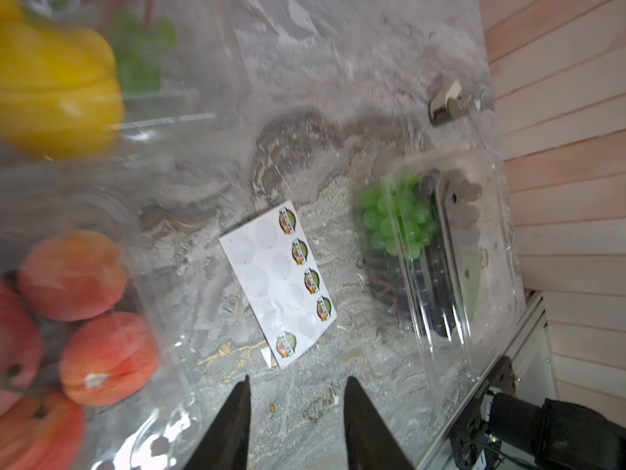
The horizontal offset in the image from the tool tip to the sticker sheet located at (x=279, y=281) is 15 millimeters to the left.
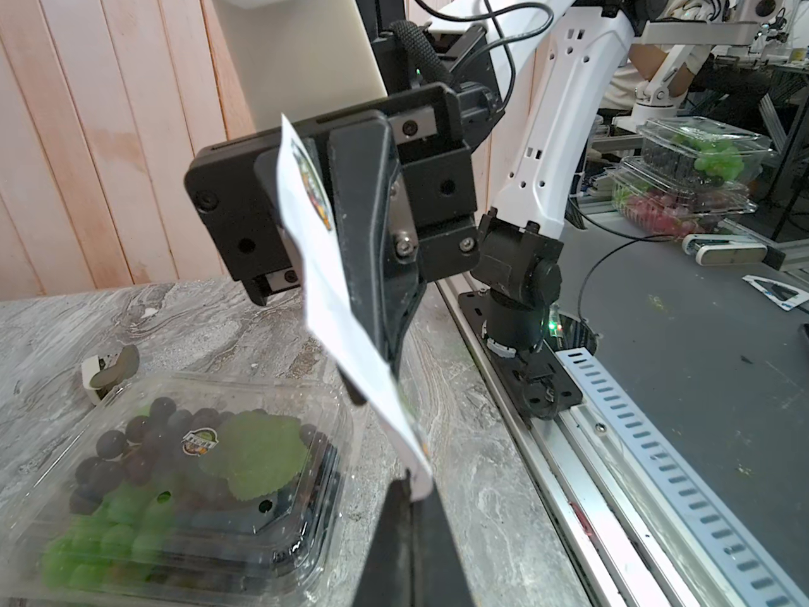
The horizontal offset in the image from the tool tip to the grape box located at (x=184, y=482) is 151 millimeters to the left.
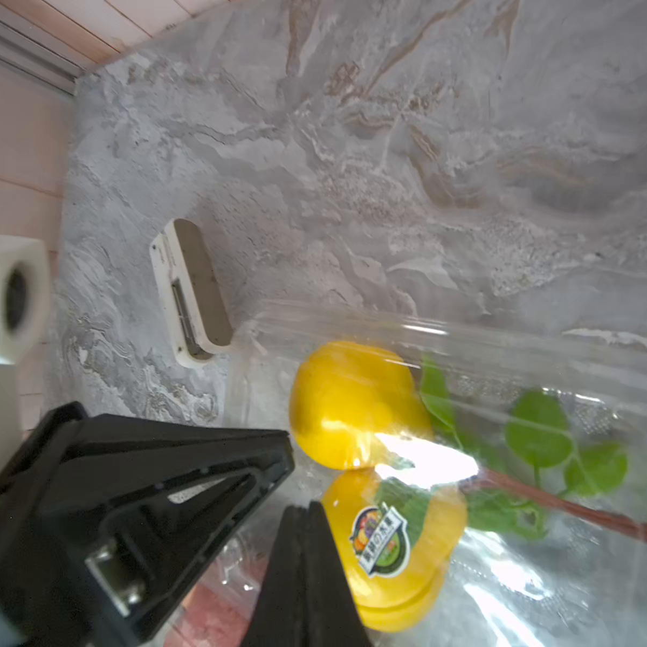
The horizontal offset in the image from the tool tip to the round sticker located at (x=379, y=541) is 26 millimeters to the right.
